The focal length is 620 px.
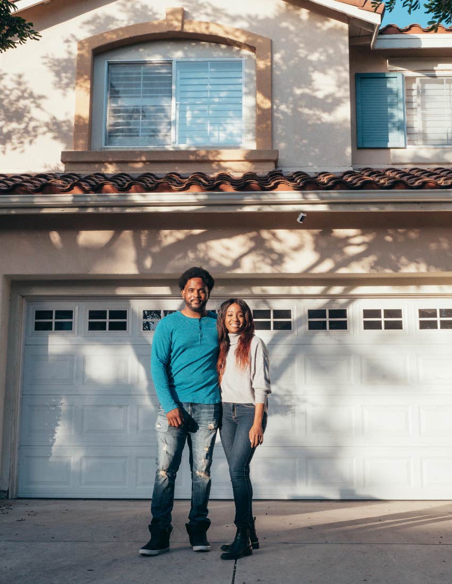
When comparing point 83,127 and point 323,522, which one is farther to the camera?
point 83,127

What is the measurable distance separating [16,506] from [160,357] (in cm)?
315

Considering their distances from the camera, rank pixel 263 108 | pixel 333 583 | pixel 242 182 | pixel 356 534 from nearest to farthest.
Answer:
pixel 333 583
pixel 356 534
pixel 242 182
pixel 263 108

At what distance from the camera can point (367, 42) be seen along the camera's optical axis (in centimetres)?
886

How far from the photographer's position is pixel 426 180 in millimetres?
6168

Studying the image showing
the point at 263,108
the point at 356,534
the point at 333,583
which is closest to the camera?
the point at 333,583

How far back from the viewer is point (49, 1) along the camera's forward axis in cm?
866

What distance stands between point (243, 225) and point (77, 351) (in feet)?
7.80

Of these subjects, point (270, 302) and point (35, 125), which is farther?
point (35, 125)

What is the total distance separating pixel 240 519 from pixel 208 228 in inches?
134

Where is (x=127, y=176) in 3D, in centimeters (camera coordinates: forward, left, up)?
(696, 111, 131)

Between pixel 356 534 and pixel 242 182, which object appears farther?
pixel 242 182

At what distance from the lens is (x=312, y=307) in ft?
23.3

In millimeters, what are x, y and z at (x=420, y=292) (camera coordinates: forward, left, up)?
(7016, -2211, 0)

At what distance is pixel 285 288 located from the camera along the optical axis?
7.04 meters

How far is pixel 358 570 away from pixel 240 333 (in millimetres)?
1758

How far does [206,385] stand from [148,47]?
20.3ft

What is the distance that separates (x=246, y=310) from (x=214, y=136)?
15.4 feet

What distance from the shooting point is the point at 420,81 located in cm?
910

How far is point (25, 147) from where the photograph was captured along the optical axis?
8398mm

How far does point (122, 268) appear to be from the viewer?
265 inches

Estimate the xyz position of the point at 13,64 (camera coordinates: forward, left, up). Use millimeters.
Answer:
(8594, 2960, 3179)

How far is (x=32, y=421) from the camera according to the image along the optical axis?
695cm
